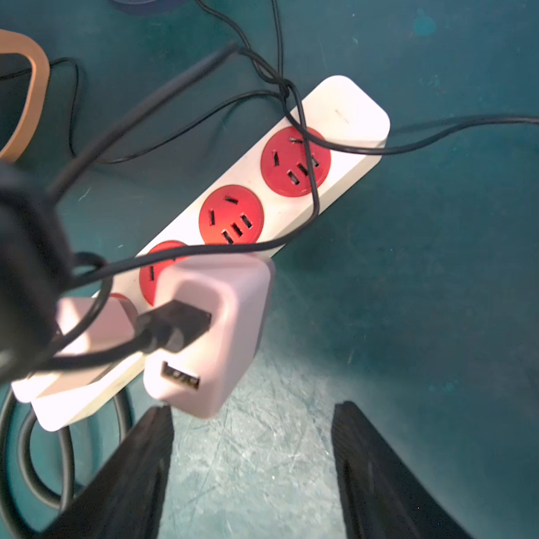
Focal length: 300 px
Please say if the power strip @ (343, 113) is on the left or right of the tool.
Confirmed: right.
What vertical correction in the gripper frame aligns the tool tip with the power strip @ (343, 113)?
It's 7.8 cm up in the gripper's frame.
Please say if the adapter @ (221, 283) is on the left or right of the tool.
Confirmed: left.
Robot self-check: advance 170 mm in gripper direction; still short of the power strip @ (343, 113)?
No.
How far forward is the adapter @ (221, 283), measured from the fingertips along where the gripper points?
About 2.4 cm along the axis.
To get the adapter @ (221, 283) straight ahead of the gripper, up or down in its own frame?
You'd move up.
